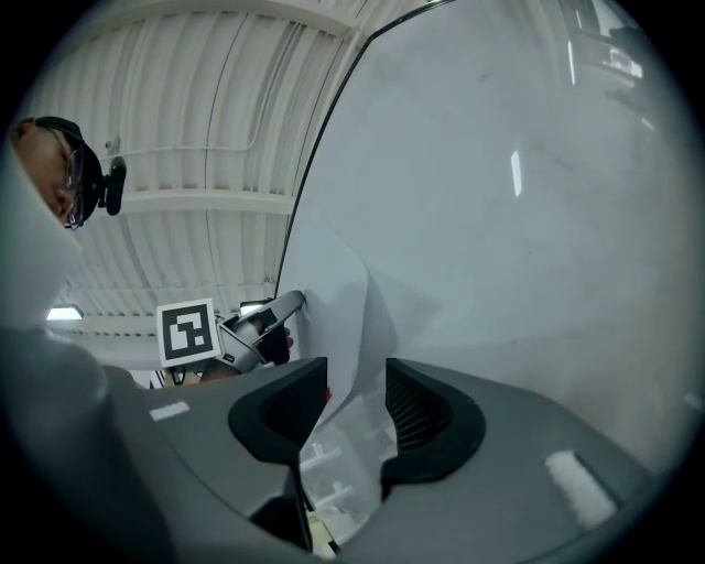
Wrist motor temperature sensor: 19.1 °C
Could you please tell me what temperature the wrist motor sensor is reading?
19.1 °C

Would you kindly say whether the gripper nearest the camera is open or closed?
The gripper is open, with a gap between its two black fingertips.

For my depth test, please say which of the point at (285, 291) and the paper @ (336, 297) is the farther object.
point at (285, 291)

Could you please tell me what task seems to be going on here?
Someone seems to be using hand-held grippers to handle a white sheet against a glossy whiteboard-like surface.

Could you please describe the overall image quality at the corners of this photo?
The corners are dark because of the round, fisheye-style view.

